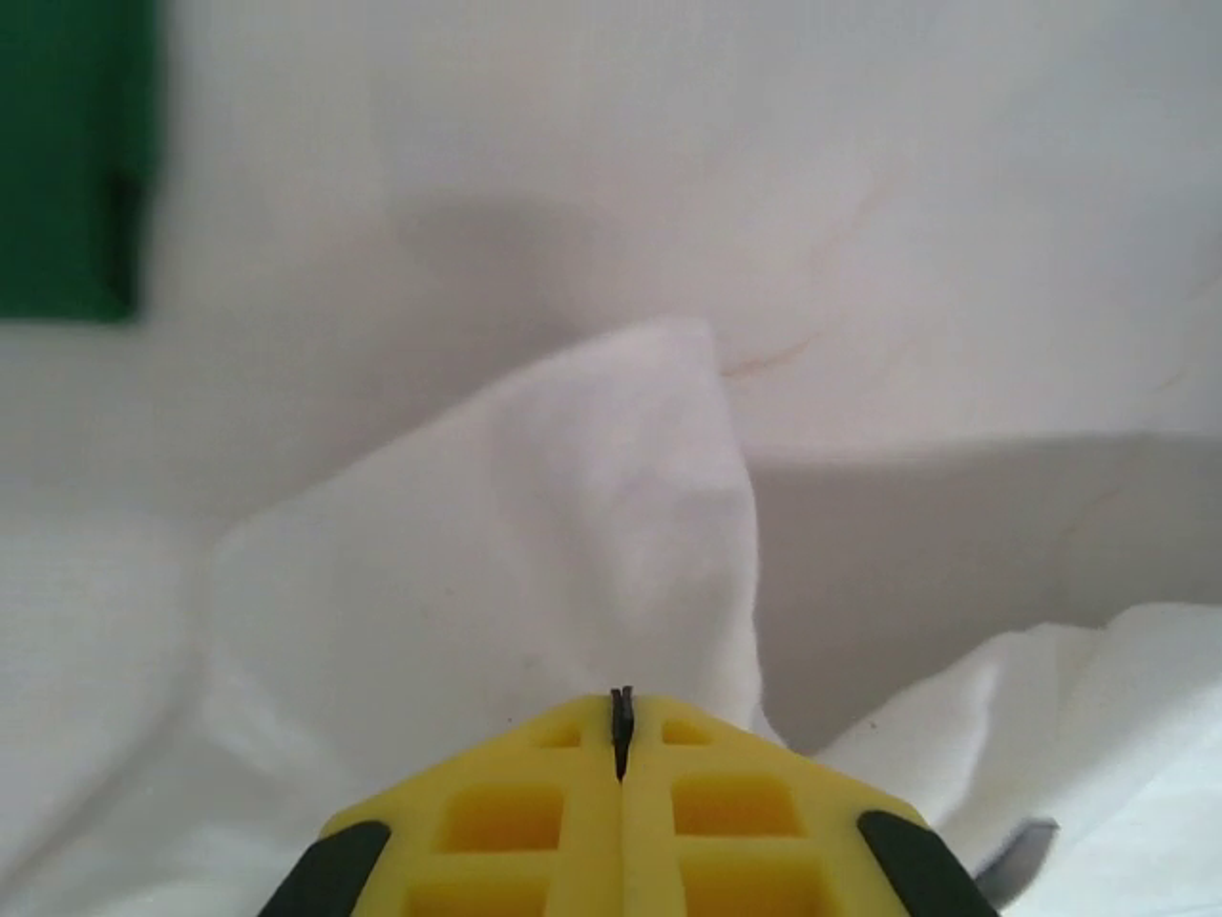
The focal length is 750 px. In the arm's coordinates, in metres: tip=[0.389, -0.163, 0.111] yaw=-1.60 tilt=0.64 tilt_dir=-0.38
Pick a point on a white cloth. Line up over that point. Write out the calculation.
White cloth: at (548, 545)
Spot straight below the gripper: (527, 655)
Gap right in the picture ≈ 0.005 m
Gap up in the picture ≈ 0.027 m
Picture right, in the arm's axes = (cos(yaw), sin(yaw)) = (cos(-1.60), sin(-1.60)) = (-0.029, -1.000)
Picture up, in the arm's axes = (-sin(yaw), cos(yaw)) = (1.000, -0.029)
Move = gap right × picture right + gap up × picture up = 0.005 × (-0.029, -1.000) + 0.027 × (1.000, -0.029) = (0.027, -0.006) m
Goal = tip + move = (0.389, -0.163) + (0.027, -0.006) = (0.416, -0.169) m
Distance to move = √(0.027² + (-0.006)²) = 0.028 m
Lined up before moving (within 0.02 m)? 0.028 ≥ 0.02, so no
